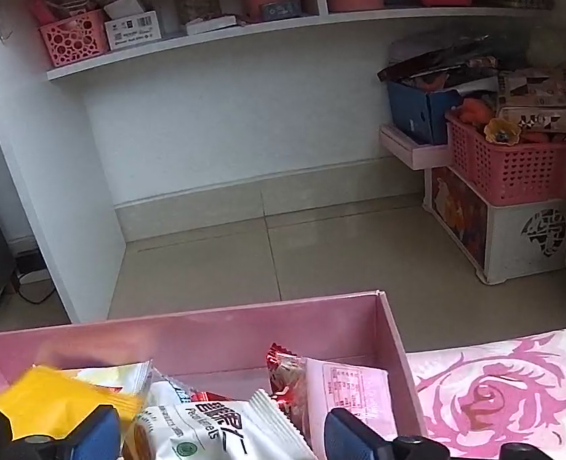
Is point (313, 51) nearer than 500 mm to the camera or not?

no

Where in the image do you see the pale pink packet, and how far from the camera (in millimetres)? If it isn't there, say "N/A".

(346, 384), 194 mm

